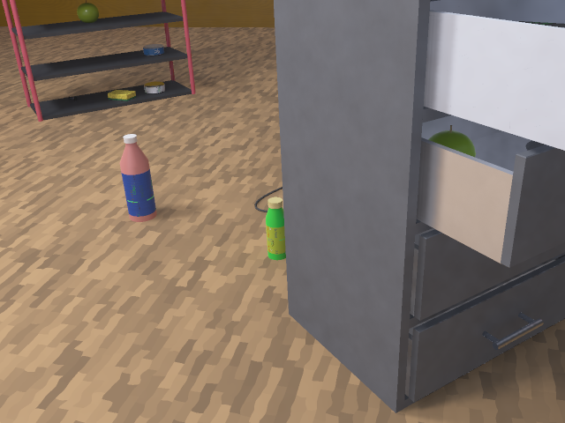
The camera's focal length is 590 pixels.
1. How far does the camera sit from the bottle at (275, 229), in meters?
1.21
2. Am I right that pixel (57, 165) is closer to the camera than pixel (84, 19), or not? Write 1 for yes and 0 for no.
1
3. Estimate, in the real 3D scene, the distance from the bottle at (275, 229) to pixel (57, 165). I need it in meters.
0.92
4. Need the farther of pixel (480, 314) and pixel (36, 141) from the camera.
pixel (36, 141)
5. Is pixel (494, 44) nearer the camera than pixel (27, 192), or is it the reverse?
pixel (494, 44)
6. What depth would a depth sensor at the camera report for pixel (418, 354), in meters?
0.80
